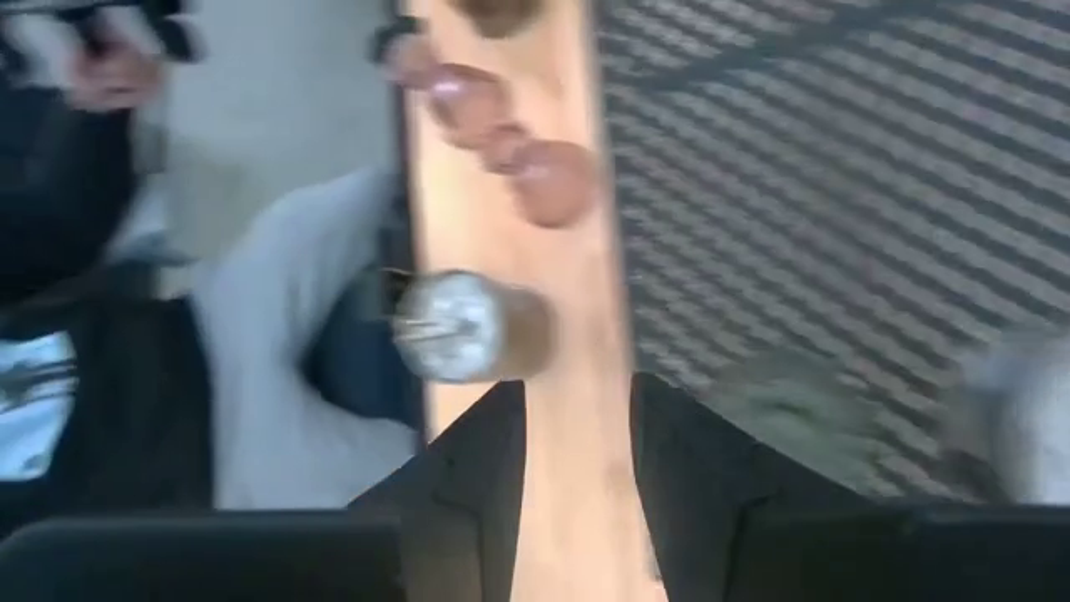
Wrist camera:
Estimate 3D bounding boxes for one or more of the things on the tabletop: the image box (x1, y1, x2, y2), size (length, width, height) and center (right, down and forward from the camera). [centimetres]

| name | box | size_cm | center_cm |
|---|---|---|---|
| brown wooden figurine | [374, 18, 599, 227] | [28.0, 6.5, 9.1] | [-6.8, -16.6, 43.2] |
| dark brown round object | [510, 140, 599, 227] | [6.7, 3.9, 7.0] | [1.3, -8.3, 39.6] |

